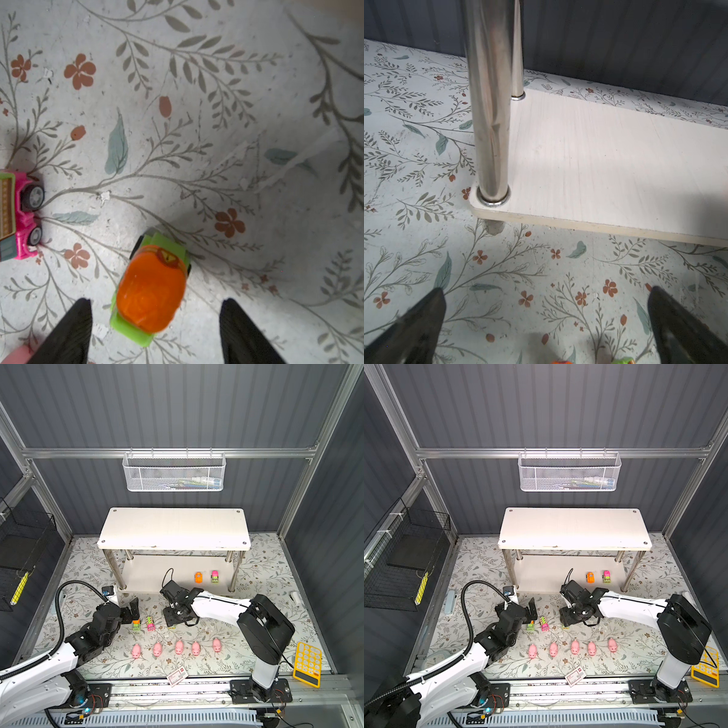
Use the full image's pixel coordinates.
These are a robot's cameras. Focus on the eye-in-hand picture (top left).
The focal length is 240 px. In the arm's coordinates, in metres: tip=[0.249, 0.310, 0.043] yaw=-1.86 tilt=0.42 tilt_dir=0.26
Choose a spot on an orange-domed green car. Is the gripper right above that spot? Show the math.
Orange-domed green car: pixel (149, 291)
Going straight down, the gripper lands at: (154, 311)
Error right in the image ≈ -0.001 m
Error up in the image ≈ 0.008 m
Image right, in the arm's axes = (cos(yaw), sin(yaw)) = (cos(-1.86), sin(-1.86)) = (-0.285, -0.958)
Image up, in the arm's axes = (-sin(yaw), cos(yaw)) = (0.958, -0.285)
Move = error right × image right + error up × image up = -0.001 × (-0.285, -0.958) + 0.008 × (0.958, -0.285) = (0.008, -0.001) m
Goal = tip + move = (0.249, 0.310) + (0.008, -0.001) = (0.257, 0.309) m
Distance to move = √(0.008² + (-0.001)²) = 0.008 m
Lined up (within 0.02 m)? 0.008 < 0.02, so yes
